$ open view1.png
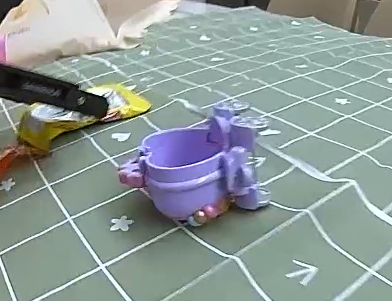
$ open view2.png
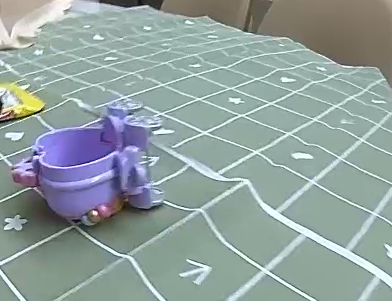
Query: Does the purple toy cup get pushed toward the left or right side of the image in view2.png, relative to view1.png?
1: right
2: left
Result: 2: left
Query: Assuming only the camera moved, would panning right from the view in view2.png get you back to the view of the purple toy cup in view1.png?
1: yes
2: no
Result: 2: no
